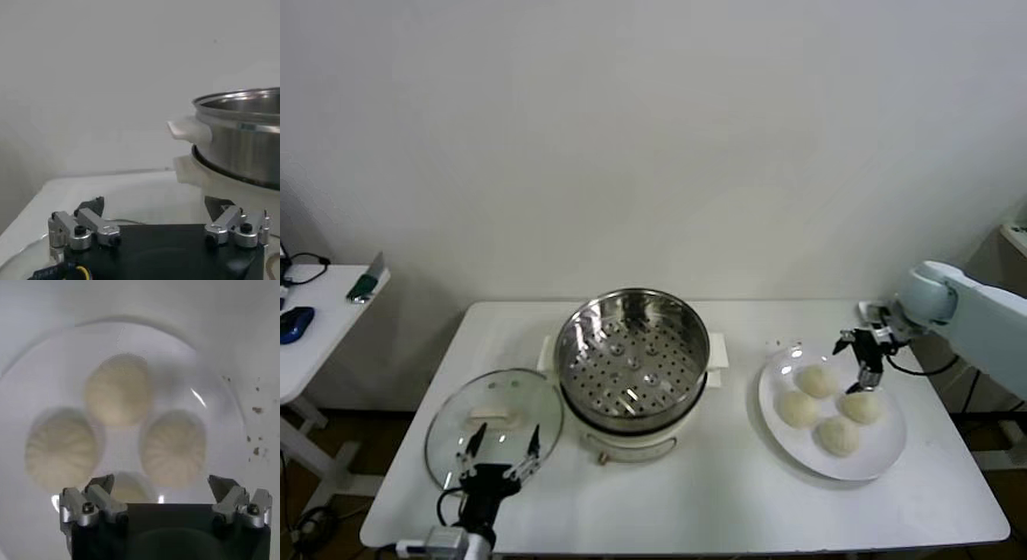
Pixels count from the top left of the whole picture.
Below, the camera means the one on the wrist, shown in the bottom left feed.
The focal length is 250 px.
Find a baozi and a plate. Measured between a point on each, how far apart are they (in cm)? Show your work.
Baozi: at (118, 390), depth: about 30.3 cm
Plate: at (19, 387), depth: about 27.6 cm
Difference across the image: about 10.7 cm
Depth difference = 30.3 - 27.6 = 2.7 cm
Distance = sqrt(difference across the image^2 + depth difference^2) = sqrt(10.7^2 + 2.7^2) = 11.0 cm
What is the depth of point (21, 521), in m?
0.28
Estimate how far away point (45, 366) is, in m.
0.28
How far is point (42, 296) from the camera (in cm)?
30.5
